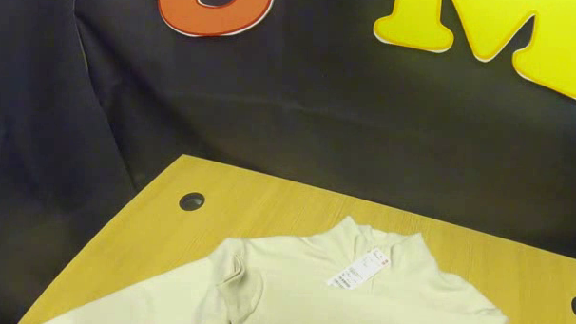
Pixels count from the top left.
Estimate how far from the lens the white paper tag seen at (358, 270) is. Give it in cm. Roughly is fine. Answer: Its depth is about 46 centimetres.
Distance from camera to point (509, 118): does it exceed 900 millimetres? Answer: No
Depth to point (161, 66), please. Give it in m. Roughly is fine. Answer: It's about 0.63 metres away.
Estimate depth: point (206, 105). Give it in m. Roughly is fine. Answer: Depth: 0.65 metres.
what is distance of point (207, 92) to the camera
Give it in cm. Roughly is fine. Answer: Estimated at 63 centimetres.
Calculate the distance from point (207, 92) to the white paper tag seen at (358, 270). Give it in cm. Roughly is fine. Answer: It comes to 50 centimetres.
